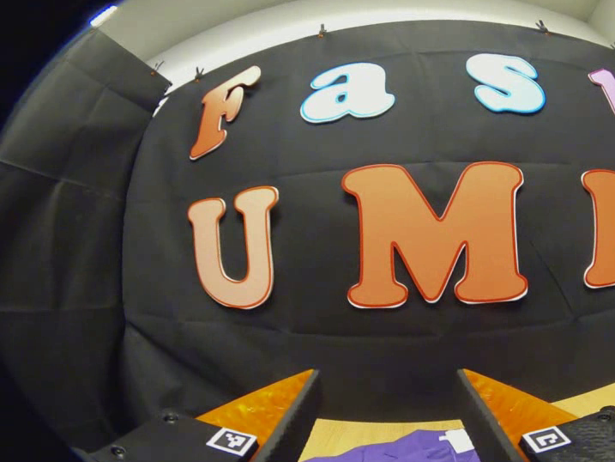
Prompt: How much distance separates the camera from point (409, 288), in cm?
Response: 49.9 centimetres

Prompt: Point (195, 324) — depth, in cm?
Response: 72.9 centimetres

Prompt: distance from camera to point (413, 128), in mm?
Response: 528 millimetres

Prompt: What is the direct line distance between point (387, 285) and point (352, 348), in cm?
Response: 18.9 centimetres

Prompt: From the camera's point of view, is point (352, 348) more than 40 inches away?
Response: no

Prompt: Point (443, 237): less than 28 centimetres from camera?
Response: no

